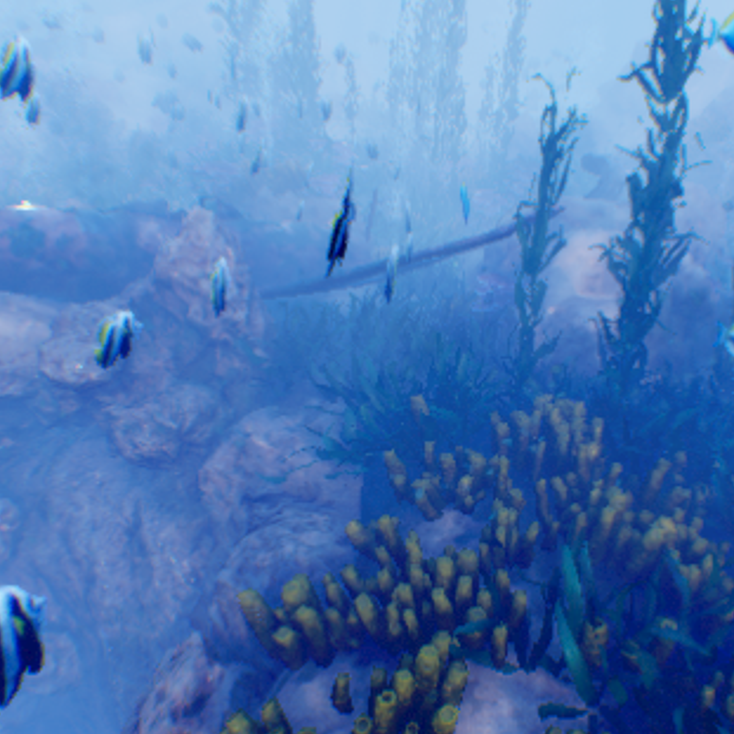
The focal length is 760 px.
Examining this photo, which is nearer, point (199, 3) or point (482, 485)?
point (482, 485)

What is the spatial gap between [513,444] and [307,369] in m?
4.32

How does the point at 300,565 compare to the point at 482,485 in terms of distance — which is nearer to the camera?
the point at 300,565

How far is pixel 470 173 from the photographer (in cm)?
2464

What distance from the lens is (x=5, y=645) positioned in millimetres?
4408

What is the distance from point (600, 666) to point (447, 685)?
1.38 meters

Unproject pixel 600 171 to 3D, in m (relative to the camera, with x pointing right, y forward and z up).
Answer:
(5.74, 18.19, 4.66)

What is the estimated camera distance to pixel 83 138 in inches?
1071

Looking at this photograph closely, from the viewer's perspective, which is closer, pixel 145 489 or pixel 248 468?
pixel 248 468

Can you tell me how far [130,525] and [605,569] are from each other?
7028 millimetres

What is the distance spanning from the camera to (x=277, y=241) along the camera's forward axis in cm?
1491

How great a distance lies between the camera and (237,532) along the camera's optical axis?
29.0ft

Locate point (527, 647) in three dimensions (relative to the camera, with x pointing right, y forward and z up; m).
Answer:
(1.26, 5.57, -2.19)

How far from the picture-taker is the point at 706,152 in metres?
22.1

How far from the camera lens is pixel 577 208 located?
16.0 metres

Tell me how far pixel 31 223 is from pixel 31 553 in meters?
4.90

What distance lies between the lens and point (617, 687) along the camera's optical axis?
468cm

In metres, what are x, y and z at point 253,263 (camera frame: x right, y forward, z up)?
(-1.98, 14.48, 1.82)

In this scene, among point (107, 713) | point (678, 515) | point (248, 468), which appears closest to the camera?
point (678, 515)

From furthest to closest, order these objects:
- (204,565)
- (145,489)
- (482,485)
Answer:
(145,489)
(204,565)
(482,485)

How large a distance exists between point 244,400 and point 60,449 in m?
3.04

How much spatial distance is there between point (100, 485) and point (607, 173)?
1282 centimetres

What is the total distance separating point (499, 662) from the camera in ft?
17.3
